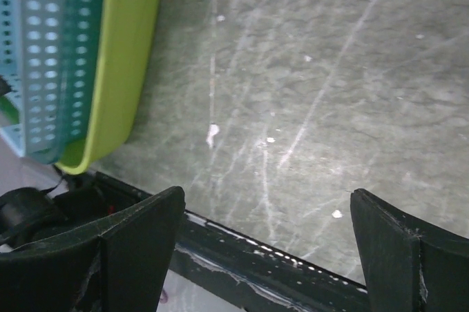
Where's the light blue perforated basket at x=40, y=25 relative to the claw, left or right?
left
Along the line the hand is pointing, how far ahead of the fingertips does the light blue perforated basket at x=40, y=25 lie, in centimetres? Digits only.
20.0
